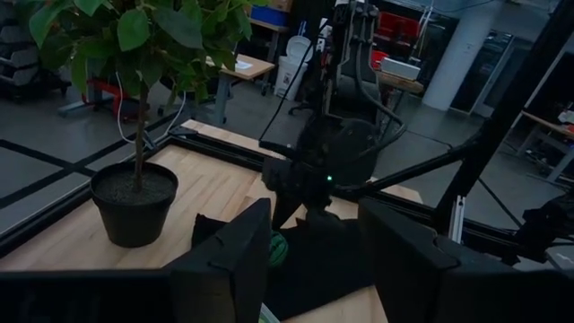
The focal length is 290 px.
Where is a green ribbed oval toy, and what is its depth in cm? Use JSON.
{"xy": [278, 248], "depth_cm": 46.1}
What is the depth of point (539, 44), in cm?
52.5
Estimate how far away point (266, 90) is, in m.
4.860
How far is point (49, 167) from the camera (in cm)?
194.8
